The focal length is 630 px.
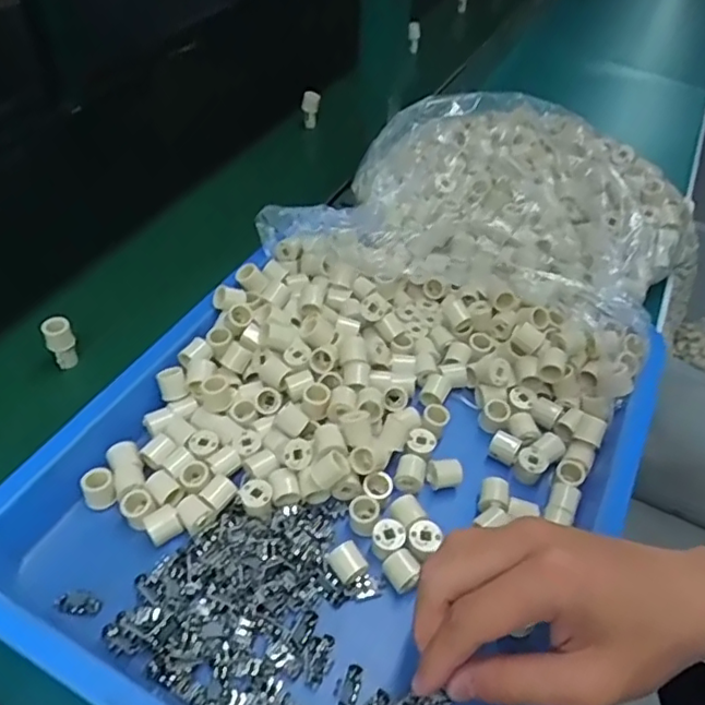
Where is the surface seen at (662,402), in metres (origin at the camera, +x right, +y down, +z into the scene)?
(0.527, 0.084, 1.077)

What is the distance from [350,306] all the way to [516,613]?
0.976ft

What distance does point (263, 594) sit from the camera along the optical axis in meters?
0.37

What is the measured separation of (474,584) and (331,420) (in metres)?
0.18

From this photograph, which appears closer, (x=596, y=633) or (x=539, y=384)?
(x=596, y=633)

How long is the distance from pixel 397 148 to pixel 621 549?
44.9cm

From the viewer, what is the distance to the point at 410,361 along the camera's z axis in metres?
0.49

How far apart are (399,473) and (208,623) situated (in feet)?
0.50

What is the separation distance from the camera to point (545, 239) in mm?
512

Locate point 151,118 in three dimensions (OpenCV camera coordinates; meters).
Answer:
(-0.462, -0.537, 1.453)

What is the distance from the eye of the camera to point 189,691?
0.34 m

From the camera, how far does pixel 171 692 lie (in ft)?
1.10

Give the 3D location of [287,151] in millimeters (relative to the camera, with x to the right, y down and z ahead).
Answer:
(-109, -339, 1067)

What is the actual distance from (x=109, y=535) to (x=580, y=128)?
1.786ft

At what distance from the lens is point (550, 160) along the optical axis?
594 mm

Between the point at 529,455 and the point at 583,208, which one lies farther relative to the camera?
the point at 583,208

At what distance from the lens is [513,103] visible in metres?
0.64

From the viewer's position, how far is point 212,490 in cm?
40.9

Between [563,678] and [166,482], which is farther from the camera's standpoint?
[166,482]

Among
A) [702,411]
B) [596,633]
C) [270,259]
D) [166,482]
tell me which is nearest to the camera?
[596,633]

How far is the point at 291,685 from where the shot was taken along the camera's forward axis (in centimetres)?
34.4

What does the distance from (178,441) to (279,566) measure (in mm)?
116

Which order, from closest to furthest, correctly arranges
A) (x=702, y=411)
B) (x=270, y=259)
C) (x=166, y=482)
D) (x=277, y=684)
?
(x=277, y=684)
(x=166, y=482)
(x=270, y=259)
(x=702, y=411)
